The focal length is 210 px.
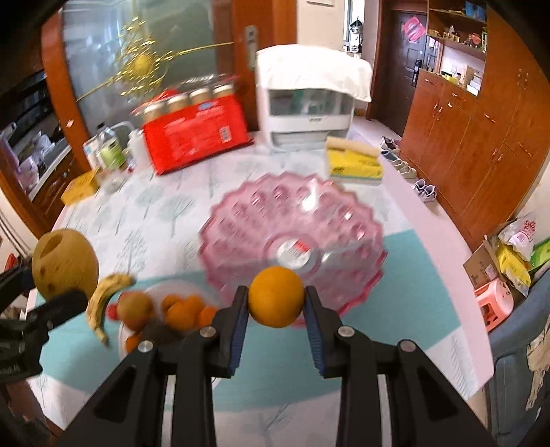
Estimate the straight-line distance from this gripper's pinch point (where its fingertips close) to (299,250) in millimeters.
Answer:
230

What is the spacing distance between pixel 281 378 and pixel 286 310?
0.675 ft

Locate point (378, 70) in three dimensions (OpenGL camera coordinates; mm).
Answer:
(1462, 2362, -2019)

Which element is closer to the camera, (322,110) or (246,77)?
(322,110)

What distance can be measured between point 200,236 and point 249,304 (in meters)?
0.211

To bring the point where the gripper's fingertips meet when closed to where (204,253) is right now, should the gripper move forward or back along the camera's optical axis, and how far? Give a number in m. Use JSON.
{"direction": "forward", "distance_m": 0.148}

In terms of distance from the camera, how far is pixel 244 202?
36.6 cm

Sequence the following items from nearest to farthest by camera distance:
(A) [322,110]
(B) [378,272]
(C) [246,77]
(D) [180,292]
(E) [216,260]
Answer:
1. (B) [378,272]
2. (E) [216,260]
3. (D) [180,292]
4. (A) [322,110]
5. (C) [246,77]

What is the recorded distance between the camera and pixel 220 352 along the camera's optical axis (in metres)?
0.067

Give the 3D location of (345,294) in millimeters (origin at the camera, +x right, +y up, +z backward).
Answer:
(92, -76, -259)

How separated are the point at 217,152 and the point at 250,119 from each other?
0.173m

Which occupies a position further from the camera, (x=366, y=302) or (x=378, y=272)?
(x=366, y=302)

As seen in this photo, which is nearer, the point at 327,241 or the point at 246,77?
the point at 327,241

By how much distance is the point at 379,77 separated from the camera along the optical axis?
2107 millimetres

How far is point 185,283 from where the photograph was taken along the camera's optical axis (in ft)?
1.065

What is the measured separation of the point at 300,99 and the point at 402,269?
1.472 ft

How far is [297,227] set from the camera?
1.258ft

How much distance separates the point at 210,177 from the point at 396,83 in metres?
3.026

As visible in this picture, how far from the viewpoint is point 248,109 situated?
59.4 cm

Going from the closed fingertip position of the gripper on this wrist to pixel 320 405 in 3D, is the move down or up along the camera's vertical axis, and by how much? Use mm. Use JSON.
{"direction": "down", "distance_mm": 188}

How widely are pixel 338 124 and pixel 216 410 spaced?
2.174 ft

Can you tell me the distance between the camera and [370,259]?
0.285 m

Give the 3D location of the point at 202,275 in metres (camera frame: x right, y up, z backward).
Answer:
(-0.122, -0.066, -0.333)

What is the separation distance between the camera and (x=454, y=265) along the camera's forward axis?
1.061 feet

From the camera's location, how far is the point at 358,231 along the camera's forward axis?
33.0cm

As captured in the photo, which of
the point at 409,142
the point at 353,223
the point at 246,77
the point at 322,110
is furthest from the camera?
the point at 409,142

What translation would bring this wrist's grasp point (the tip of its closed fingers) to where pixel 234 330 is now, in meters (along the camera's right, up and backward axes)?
(-0.018, -0.002, 0.052)
